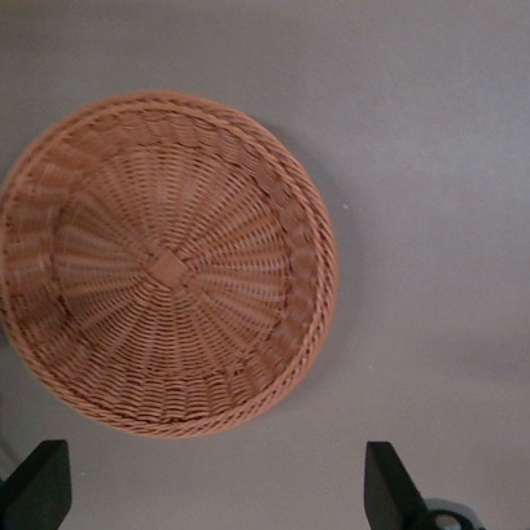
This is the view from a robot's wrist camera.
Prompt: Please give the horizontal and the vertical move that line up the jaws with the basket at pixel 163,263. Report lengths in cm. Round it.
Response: left: 7 centimeters and up: 3 centimeters

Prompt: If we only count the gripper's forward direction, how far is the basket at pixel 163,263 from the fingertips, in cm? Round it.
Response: about 30 centimeters

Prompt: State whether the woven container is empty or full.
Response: Empty

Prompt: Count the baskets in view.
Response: One

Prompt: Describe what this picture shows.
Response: A round, brown wicker basket sits on a plain grey surface, seen from above, with two dark gripper fingers at the bottom edge of the view.

